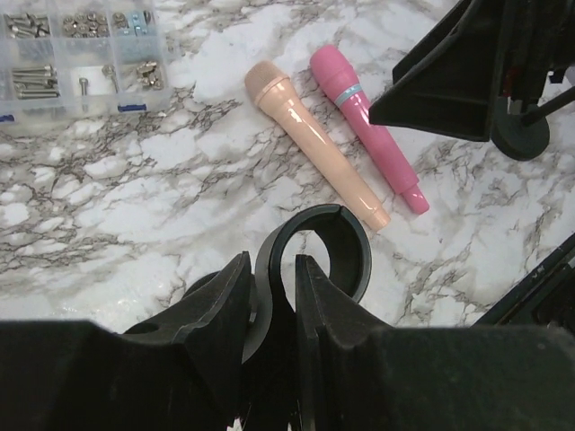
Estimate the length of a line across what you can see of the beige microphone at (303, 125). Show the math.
True size ~ 23.1 cm
Opposite edges: (252, 68), (388, 220)
Size in the image = sqrt((388 - 252)**2 + (220 - 68)**2) = 204 px
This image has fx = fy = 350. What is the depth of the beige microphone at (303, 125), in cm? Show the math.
Depth = focal length * true size / size in the image = 350 * 23.1 / 204 = 39.6 cm
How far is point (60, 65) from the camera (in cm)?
34.6
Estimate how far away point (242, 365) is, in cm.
12.9
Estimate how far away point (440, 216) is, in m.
0.459
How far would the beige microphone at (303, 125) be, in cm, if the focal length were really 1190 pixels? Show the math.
Depth = focal length * true size / size in the image = 1190 * 23.1 / 204 = 134.8 cm
